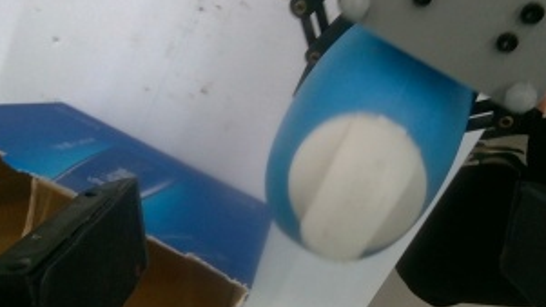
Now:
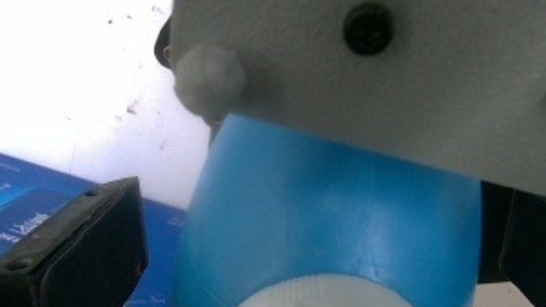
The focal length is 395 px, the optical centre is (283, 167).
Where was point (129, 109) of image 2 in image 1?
[202, 89]
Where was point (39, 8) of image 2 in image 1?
out of view
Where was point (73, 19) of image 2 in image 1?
[168, 1]
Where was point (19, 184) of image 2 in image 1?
[101, 140]
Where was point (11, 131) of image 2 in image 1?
[94, 93]
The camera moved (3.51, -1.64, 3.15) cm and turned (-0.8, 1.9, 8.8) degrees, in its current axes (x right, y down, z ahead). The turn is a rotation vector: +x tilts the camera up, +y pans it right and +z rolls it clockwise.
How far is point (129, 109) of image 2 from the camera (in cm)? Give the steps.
Same point in image 1: (202, 89)
Lens distortion: small
Without the rotation = (202, 89) rotated by (0.8, -1.9, -8.8) degrees = (177, 97)
Shift in x = 177 - 129 = 48 px
Pixels from centre = 177 - 283 = -106 px
Depth = (focal length * move right - pixels from centre * move ahead) / shift = (395 * 3.51 - (-106) * 3.15) / 48 = (1386.45 - (-333.9)) / 48 = 1720.35 / 48 = 35.8 cm
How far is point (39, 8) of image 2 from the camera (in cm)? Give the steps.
Same point in image 1: out of view, so can't triangulate
Estimated depth: about 33.2 cm
